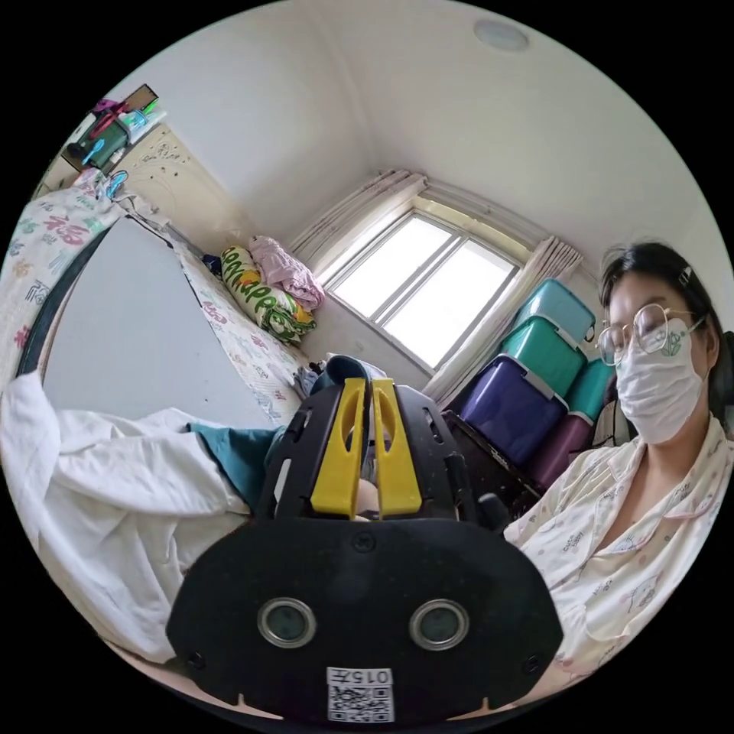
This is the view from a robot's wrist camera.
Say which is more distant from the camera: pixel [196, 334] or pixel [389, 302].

pixel [389, 302]

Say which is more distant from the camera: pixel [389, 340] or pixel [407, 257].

pixel [407, 257]

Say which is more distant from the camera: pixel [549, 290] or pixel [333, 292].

pixel [333, 292]

